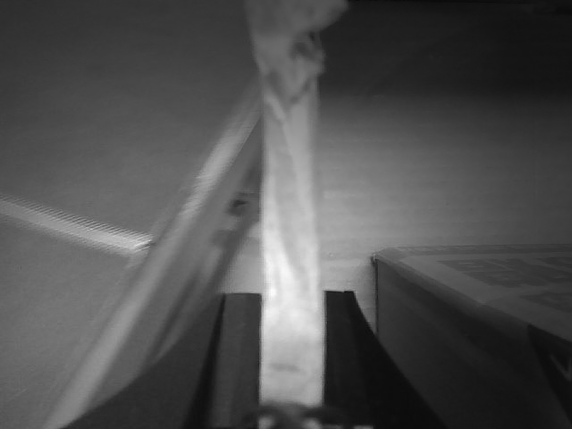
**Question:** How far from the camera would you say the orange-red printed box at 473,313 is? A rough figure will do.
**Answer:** 14 centimetres or so.

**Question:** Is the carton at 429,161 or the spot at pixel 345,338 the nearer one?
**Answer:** The closer one is the spot at pixel 345,338.

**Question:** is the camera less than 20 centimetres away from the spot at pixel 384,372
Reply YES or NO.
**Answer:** YES.

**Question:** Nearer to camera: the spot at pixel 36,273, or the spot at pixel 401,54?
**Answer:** The spot at pixel 401,54 is nearer the lens.

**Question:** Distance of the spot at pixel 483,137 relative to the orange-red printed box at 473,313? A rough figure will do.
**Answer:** I get 16 centimetres.

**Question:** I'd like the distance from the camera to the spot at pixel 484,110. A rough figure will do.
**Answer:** Approximately 26 centimetres.

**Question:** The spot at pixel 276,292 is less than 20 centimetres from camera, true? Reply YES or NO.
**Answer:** YES.

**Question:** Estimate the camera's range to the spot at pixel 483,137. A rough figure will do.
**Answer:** It's roughly 26 centimetres from the lens.

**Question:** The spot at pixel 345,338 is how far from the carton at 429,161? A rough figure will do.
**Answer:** About 19 centimetres, straight-line.

